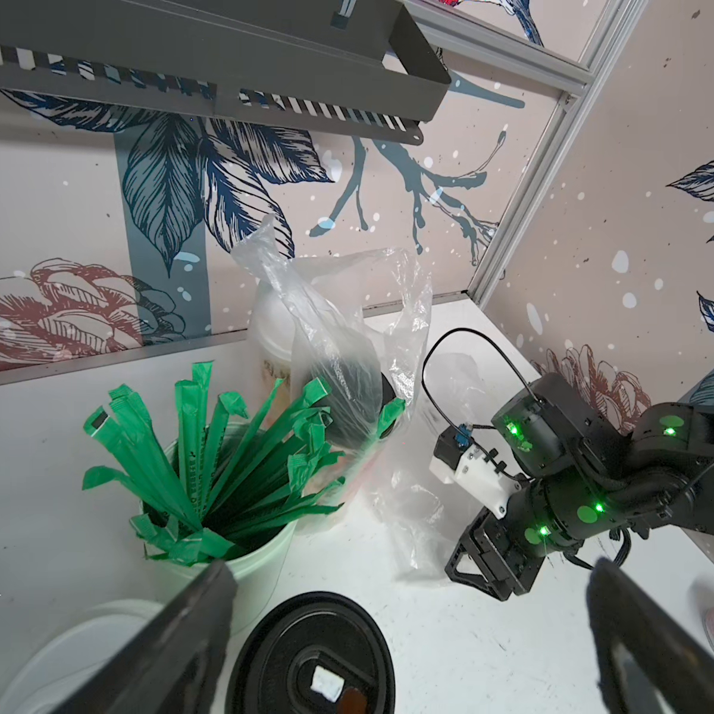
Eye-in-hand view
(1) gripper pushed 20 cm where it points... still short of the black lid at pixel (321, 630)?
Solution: Nope.
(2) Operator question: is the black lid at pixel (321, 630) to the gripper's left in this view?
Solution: Yep.
